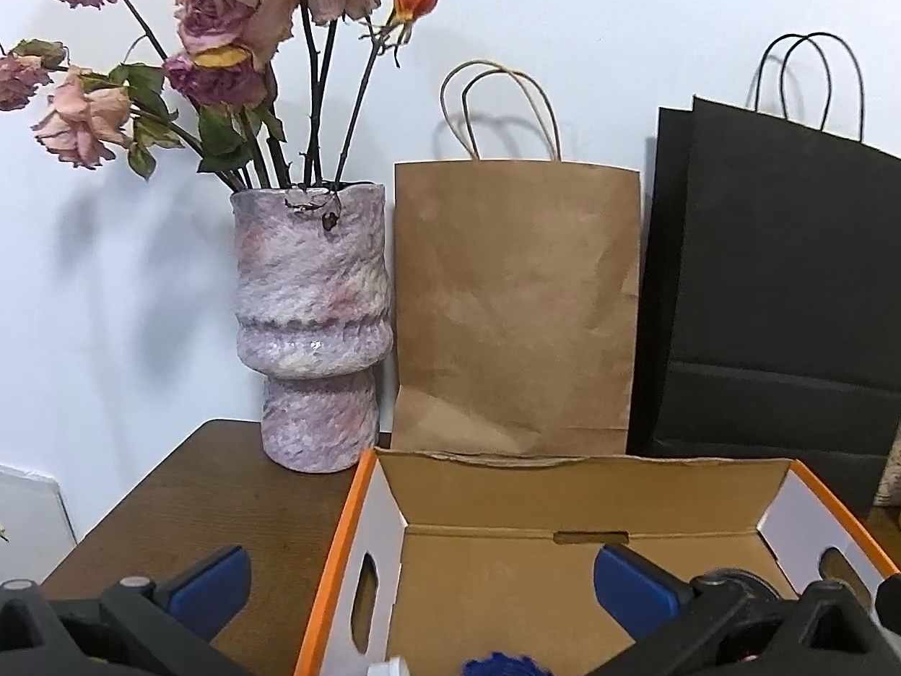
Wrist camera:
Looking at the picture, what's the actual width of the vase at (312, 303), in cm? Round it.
13 centimetres
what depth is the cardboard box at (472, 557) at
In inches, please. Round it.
14 inches
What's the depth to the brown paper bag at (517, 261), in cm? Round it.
41 centimetres
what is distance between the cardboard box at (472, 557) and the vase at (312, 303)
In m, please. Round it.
0.22 metres
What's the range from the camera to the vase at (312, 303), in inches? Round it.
15 inches
